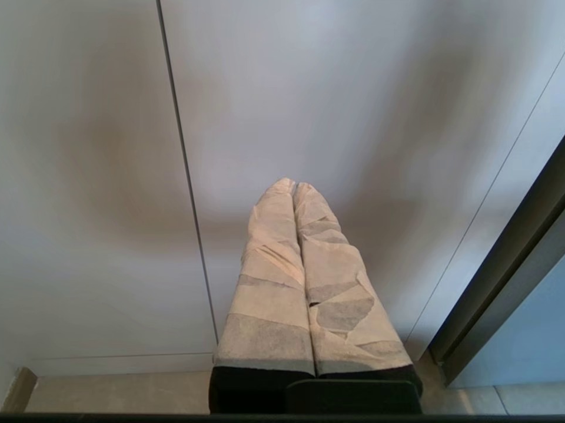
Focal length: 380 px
[INFO] measured depth of the surface at 23,219: 54.2 cm
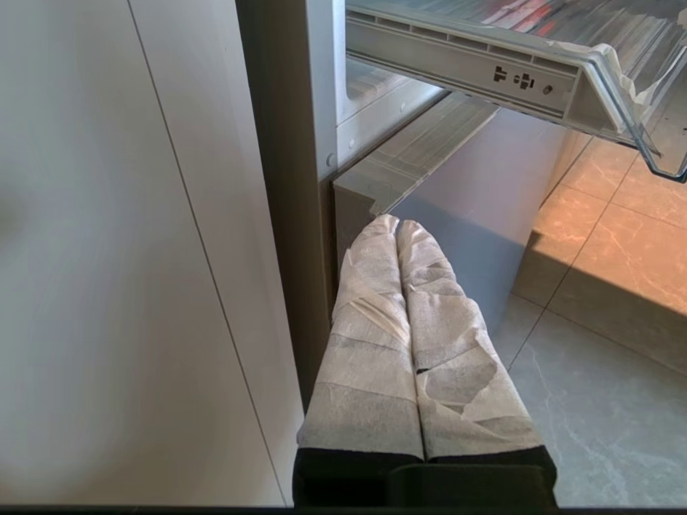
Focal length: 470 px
[INFO] measured depth of the surface at 81,342: 26.4 cm
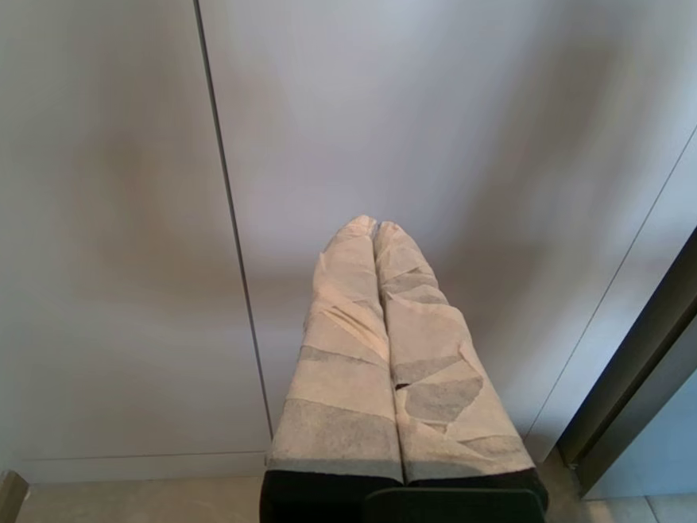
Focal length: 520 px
[INFO] measured depth of the surface at 656,474: 91.6 cm
